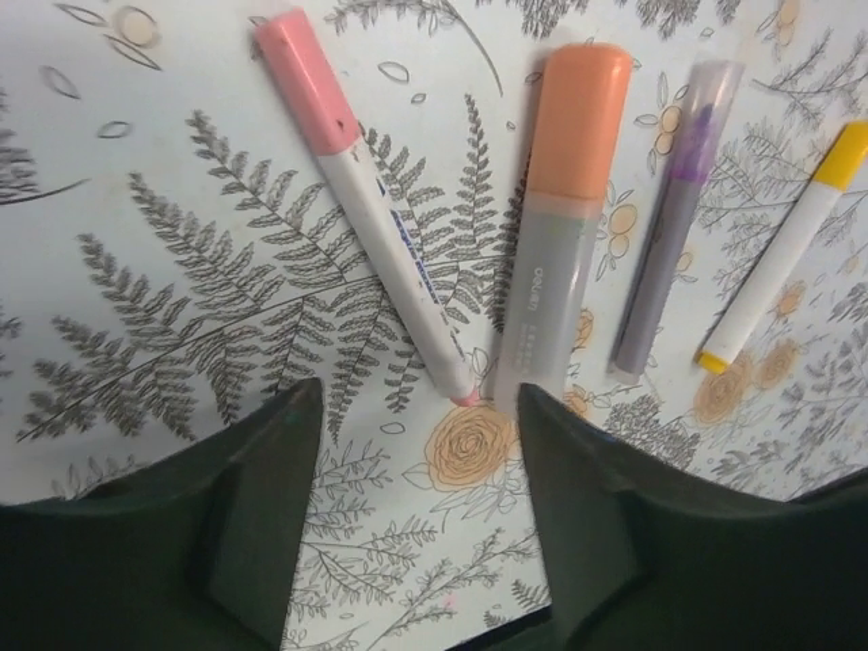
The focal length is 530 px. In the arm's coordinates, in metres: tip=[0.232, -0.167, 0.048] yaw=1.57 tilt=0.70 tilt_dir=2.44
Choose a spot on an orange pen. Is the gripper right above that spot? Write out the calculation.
Orange pen: at (586, 77)
Where the gripper would land: (384, 364)
Gap right in the image ≈ 0.051 m
Gap up in the image ≈ 0.083 m
Image right, in the arm's axes = (cos(yaw), sin(yaw)) = (cos(1.57), sin(1.57)) = (0.001, 1.000)
Image up, in the arm's axes = (-sin(yaw), cos(yaw)) = (-1.000, 0.001)
Move = gap right · image right + gap up · image up = 0.051 · (0.001, 1.000) + 0.083 · (-1.000, 0.001) = (-0.083, 0.051) m
New position = tip + move = (0.232, -0.167) + (-0.083, 0.051) = (0.149, -0.116) m
Distance to move = √((-0.083)² + 0.051²) = 0.097 m
Lined up (within 0.02 m)? 0.097 ≥ 0.02, so no
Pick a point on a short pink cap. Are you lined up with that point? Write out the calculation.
Short pink cap: at (303, 73)
Where the gripper would land: (384, 364)
Gap right in the image ≈ -0.023 m
Gap up in the image ≈ 0.082 m
Image right, in the arm's axes = (cos(yaw), sin(yaw)) = (cos(1.57), sin(1.57)) = (0.001, 1.000)
Image up, in the arm's axes = (-sin(yaw), cos(yaw)) = (-1.000, 0.001)
Move = gap right · image right + gap up · image up = -0.023 · (0.001, 1.000) + 0.082 · (-1.000, 0.001) = (-0.082, -0.023) m
New position = tip + move = (0.232, -0.167) + (-0.082, -0.023) = (0.150, -0.190) m
Distance to move = √((-0.082)² + (-0.023)²) = 0.085 m
Lined up (within 0.02 m)? 0.085 ≥ 0.02, so no
